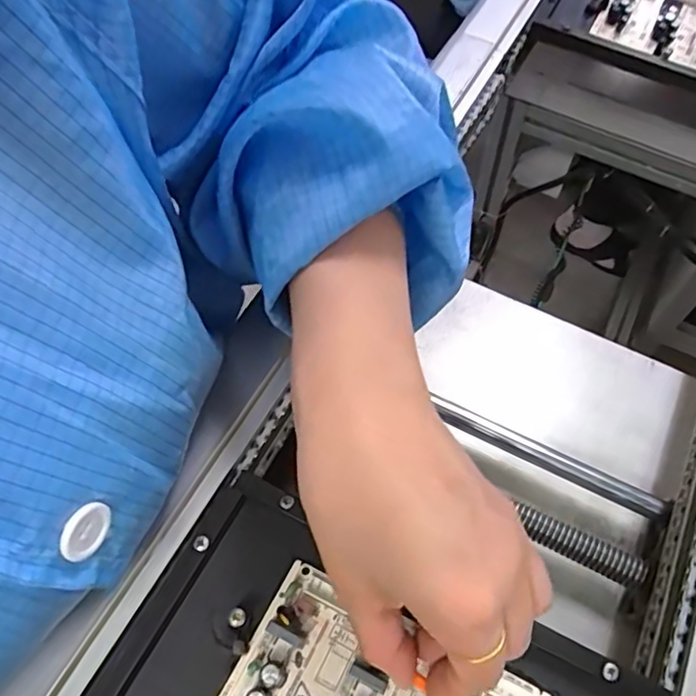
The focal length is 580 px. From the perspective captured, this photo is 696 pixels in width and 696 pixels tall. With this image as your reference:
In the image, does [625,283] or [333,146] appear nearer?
[333,146]

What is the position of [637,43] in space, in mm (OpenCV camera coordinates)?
(245, -255, 471)

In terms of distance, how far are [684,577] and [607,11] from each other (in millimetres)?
467

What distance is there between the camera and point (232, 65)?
0.254 meters

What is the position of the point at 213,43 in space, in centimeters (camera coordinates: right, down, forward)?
(-5.4, -12.8, 25.6)

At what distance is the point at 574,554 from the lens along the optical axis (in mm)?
356

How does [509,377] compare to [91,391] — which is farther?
[509,377]

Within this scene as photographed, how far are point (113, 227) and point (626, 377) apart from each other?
0.393 meters

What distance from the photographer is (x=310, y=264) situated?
0.239 metres

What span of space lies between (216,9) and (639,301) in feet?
3.893

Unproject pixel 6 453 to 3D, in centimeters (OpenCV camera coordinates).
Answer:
(-9.9, 3.2, 18.2)

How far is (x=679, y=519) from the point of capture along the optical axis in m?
0.320

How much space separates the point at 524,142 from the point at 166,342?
62.5cm

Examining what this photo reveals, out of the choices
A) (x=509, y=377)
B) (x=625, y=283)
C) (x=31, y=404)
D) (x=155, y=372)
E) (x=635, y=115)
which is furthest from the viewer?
(x=625, y=283)

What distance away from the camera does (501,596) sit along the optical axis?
0.600 feet

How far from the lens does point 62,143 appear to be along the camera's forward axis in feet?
0.643

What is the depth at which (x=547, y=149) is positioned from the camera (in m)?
0.710

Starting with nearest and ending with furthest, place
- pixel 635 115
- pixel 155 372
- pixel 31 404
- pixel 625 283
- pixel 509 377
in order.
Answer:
1. pixel 31 404
2. pixel 155 372
3. pixel 509 377
4. pixel 635 115
5. pixel 625 283

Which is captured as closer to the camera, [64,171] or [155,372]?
[64,171]

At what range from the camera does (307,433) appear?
216mm

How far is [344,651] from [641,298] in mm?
1164

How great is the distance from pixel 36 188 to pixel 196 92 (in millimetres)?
95

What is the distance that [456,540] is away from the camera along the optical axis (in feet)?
0.615
